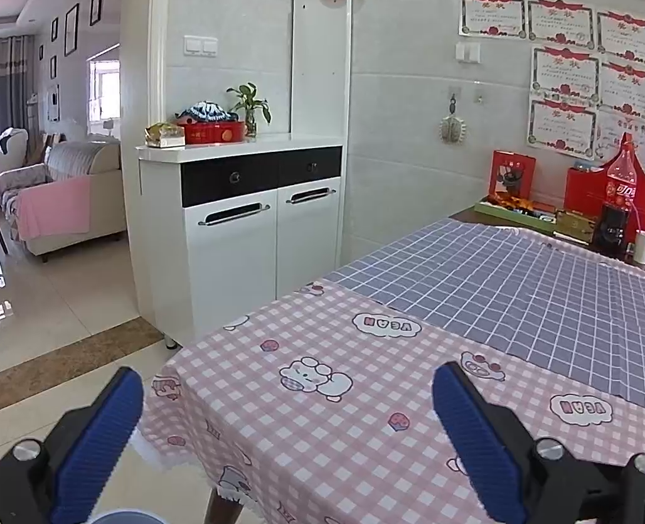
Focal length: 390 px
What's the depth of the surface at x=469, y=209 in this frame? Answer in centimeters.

Approximately 122.2 cm.

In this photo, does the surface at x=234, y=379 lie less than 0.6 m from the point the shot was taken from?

Yes.

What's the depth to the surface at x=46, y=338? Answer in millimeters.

That's 1500 mm.

